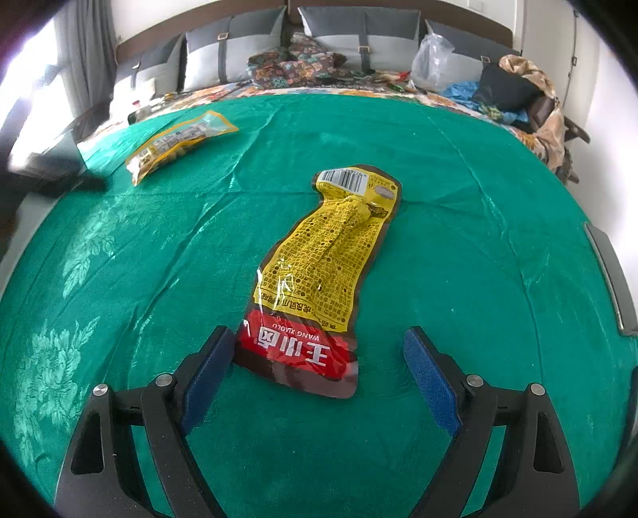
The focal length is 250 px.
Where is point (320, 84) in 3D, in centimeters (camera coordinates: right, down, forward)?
(1.4, -65.4, 72.9)

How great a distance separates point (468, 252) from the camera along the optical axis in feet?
0.497

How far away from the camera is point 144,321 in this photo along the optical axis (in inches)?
4.85

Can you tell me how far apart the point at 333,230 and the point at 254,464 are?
13.4 centimetres

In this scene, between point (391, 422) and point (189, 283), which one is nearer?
point (391, 422)

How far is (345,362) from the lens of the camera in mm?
105

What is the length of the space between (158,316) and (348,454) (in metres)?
0.129

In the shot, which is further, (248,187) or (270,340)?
(248,187)

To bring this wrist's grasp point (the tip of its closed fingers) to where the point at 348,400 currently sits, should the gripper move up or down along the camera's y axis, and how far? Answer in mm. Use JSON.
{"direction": "down", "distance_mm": 27}

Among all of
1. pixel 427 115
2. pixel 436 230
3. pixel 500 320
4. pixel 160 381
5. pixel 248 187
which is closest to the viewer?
pixel 160 381

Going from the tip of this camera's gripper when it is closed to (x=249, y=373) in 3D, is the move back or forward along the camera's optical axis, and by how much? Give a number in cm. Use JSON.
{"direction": "back", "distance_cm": 2.1}

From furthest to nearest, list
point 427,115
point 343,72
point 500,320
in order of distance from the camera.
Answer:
point 343,72 > point 427,115 > point 500,320

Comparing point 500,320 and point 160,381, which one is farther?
point 500,320

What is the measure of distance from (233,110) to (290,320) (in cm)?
41.4

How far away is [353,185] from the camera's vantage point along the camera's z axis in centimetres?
16.8

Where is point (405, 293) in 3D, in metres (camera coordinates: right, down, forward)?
(0.051, 0.017, 0.134)

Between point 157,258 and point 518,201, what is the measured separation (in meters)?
0.347

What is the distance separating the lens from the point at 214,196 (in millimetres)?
195

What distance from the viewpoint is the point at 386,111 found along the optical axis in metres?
0.336

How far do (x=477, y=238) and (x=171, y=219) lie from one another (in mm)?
249

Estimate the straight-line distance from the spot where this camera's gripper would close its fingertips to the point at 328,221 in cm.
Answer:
6.7

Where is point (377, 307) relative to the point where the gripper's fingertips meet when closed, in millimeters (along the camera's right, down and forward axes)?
(32, -12, 0)

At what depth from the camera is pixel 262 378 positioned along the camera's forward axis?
0.352 feet

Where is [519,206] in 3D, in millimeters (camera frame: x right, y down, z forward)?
(214, -60, 189)

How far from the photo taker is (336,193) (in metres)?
0.168

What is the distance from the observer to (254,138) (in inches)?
10.43

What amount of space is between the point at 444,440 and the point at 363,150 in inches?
10.09
